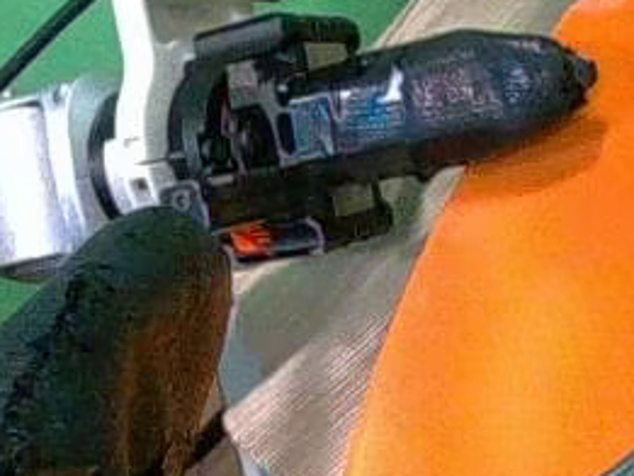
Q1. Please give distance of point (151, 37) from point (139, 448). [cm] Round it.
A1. Approximately 19 cm.

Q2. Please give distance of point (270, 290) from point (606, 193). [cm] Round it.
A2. Approximately 15 cm.

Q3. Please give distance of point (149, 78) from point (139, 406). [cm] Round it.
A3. Approximately 19 cm.

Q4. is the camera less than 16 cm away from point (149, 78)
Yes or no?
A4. No.

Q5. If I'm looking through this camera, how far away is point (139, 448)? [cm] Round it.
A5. Approximately 8 cm.

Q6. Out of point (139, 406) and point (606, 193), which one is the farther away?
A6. Point (606, 193).

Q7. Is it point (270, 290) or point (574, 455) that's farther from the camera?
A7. Point (270, 290).

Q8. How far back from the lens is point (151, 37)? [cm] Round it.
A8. Approximately 26 cm.

